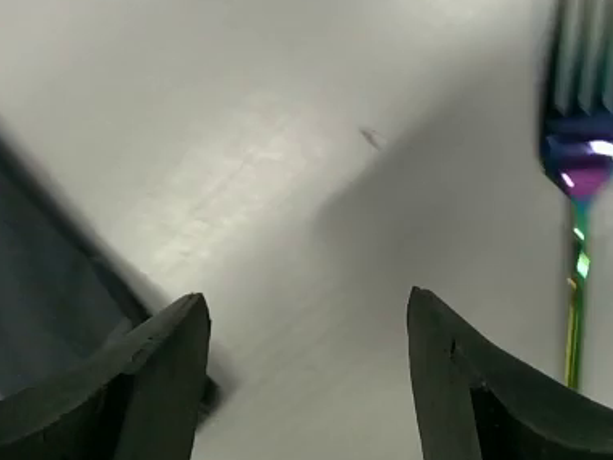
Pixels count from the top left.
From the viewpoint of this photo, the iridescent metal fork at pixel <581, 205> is 16.8 centimeters away.
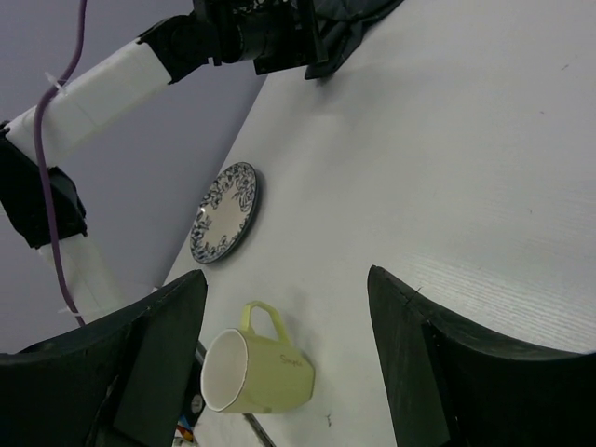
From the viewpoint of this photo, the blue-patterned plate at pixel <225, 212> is 72.9 centimeters away.
